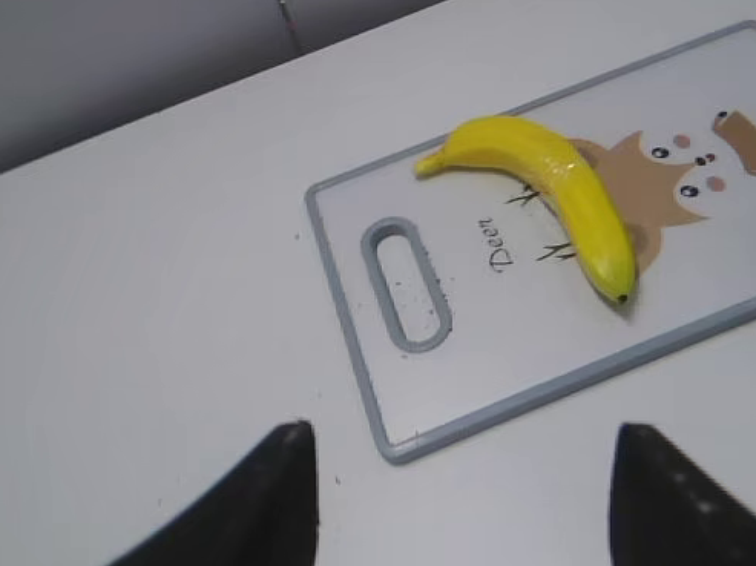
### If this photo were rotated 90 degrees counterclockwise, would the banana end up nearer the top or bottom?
top

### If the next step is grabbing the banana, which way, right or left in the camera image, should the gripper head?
right

